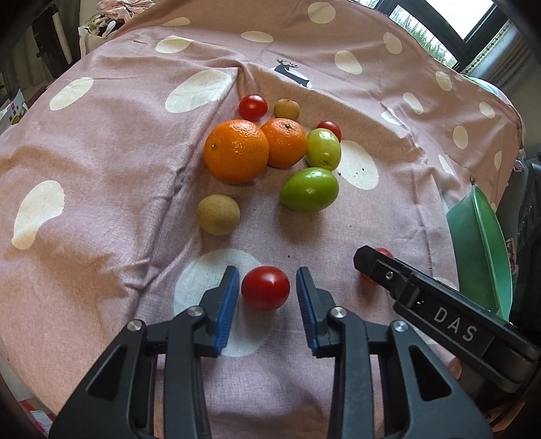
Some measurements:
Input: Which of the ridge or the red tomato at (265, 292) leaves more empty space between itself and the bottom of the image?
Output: the ridge
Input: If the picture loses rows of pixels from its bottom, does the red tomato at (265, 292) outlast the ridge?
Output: no
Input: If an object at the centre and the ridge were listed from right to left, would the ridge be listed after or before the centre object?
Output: after
